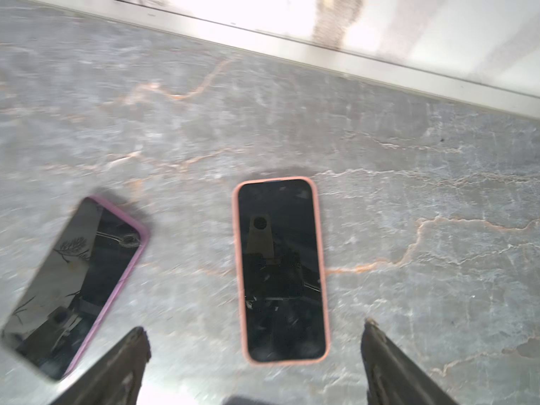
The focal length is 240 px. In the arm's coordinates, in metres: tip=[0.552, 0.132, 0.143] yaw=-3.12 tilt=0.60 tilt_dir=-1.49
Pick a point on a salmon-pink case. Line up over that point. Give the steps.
Salmon-pink case: pixel (294, 178)
Going straight down, the gripper lands at: (254, 284)
Gap right in the picture ≈ 0.036 m
Gap up in the picture ≈ 0.087 m
Picture right, in the arm's axes = (cos(yaw), sin(yaw)) = (cos(-3.12), sin(-3.12)) = (-1.000, -0.022)
Picture up, in the arm's axes = (-sin(yaw), cos(yaw)) = (0.022, -1.000)
Move = gap right × picture right + gap up × picture up = 0.036 × (-1.000, -0.022) + 0.087 × (0.022, -1.000) = (-0.034, -0.088) m
Target = tip + move = (0.552, 0.132) + (-0.034, -0.088) = (0.518, 0.044) m
Distance to move = √((-0.034)² + (-0.088)²) = 0.094 m
Already lined up (within 0.02 m)? 0.094 ≥ 0.02, so no
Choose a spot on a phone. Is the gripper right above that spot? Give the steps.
Phone: pixel (57, 315)
Going straight down, the gripper lands at: (254, 284)
Gap right in the picture ≈ -0.175 m
Gap up in the picture ≈ -0.026 m
Picture right, in the arm's axes = (cos(yaw), sin(yaw)) = (cos(-3.12), sin(-3.12)) = (-1.000, -0.022)
Picture up, in the arm's axes = (-sin(yaw), cos(yaw)) = (0.022, -1.000)
Move = gap right × picture right + gap up × picture up = -0.175 × (-1.000, -0.022) + (-0.026) × (0.022, -1.000) = (0.174, 0.030) m
Target = tip + move = (0.552, 0.132) + (0.174, 0.030) = (0.726, 0.162) m
Distance to move = √(0.174² + 0.030²) = 0.177 m
Lined up (within 0.02 m)? 0.177 ≥ 0.02, so no
